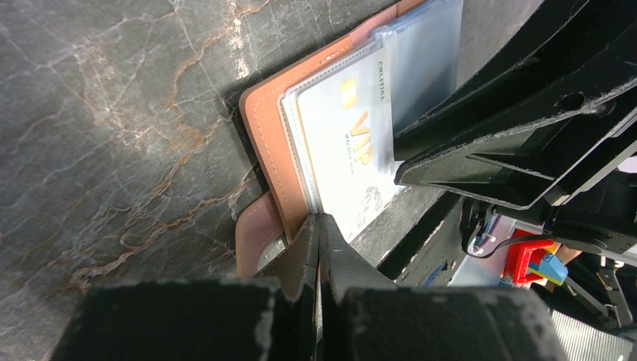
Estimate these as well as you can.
The picture puts the surface at (x=306, y=261) at a depth of 92 mm.
The picture puts the surface at (x=415, y=32) at a depth of 157 mm.
The picture puts the surface at (x=472, y=34) at a depth of 246 mm.
The picture puts the surface at (x=13, y=241) at a depth of 73 mm.
The picture puts the surface at (x=61, y=257) at a depth of 80 mm.
The picture puts the surface at (x=384, y=114) at a depth of 158 mm.
The distance from the camera to the surface at (x=162, y=189) is 95 mm.
Measured point to point, the surface at (x=13, y=241) and the surface at (x=472, y=34) are 281 mm apart.
